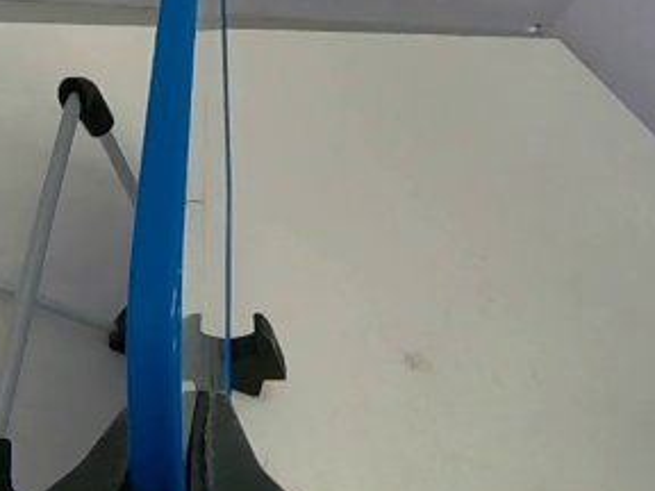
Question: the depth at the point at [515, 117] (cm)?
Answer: 79.0 cm

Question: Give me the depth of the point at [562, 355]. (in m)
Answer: 0.559 m

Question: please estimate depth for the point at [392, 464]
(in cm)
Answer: 40.2 cm

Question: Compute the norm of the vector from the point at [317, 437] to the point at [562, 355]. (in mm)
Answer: 227 mm

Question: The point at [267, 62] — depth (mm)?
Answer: 599 mm

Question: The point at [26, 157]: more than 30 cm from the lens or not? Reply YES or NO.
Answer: YES

